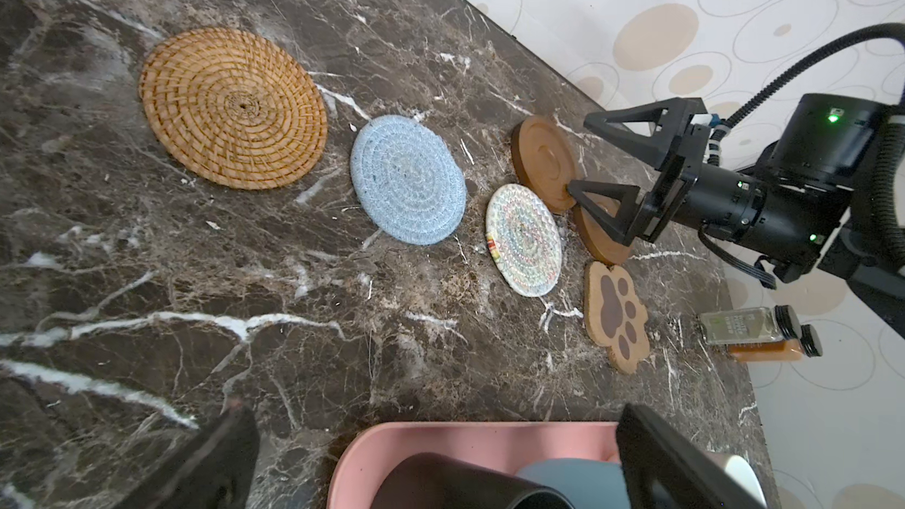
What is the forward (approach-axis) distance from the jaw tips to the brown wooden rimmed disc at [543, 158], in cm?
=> Approx. 33.9 cm
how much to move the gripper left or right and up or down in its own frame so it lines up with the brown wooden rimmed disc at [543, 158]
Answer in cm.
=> 12.4 cm to the right; 4.1 cm down
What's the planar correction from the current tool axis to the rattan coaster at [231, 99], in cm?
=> 12.9 cm to the left; 4.7 cm up
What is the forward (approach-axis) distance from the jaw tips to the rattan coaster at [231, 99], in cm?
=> Approx. 18.0 cm
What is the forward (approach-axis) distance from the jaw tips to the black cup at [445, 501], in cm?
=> Approx. 4.3 cm
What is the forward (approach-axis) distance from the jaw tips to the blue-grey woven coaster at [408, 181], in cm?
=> Approx. 21.6 cm
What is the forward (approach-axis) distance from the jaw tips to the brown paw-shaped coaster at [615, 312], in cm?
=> Approx. 26.9 cm
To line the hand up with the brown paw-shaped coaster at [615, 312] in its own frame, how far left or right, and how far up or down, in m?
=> 0.208 m to the right; 0.191 m down
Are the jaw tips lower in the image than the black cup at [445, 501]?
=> No
